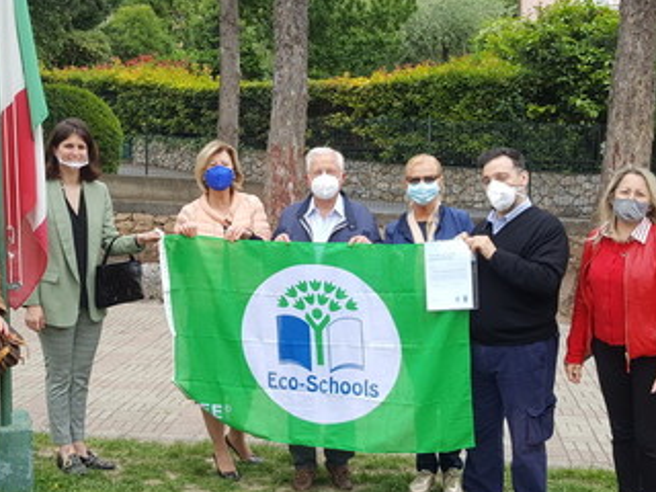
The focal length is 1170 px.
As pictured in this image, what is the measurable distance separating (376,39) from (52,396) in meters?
29.4

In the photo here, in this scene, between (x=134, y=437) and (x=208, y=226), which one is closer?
(x=208, y=226)

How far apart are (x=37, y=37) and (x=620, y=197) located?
1930 centimetres

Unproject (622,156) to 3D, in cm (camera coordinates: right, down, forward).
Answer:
(382, -116, 1569)

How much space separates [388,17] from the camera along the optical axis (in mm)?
35928

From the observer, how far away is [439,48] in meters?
39.5

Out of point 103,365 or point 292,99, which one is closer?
point 103,365

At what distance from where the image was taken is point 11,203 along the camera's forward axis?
6231 mm

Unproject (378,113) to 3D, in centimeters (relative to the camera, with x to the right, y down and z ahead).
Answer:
(115, -308, 2756)

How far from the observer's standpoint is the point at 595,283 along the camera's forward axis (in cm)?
592

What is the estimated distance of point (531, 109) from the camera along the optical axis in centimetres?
2506

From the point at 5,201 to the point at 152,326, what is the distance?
768 centimetres

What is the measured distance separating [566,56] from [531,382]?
19449 mm

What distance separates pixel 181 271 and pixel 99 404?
281 cm

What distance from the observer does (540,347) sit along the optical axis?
19.9ft

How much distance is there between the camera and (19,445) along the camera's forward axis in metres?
6.16

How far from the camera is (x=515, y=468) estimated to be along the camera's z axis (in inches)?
239

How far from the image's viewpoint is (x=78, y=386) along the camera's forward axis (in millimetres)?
6981

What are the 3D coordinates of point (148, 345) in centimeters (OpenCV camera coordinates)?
(-192, 106, 1240)

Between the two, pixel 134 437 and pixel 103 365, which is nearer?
pixel 134 437

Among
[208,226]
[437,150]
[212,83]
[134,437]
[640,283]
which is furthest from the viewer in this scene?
[212,83]

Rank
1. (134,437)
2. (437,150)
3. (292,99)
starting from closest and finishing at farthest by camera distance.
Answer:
(134,437)
(292,99)
(437,150)

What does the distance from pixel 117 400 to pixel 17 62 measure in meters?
3.97
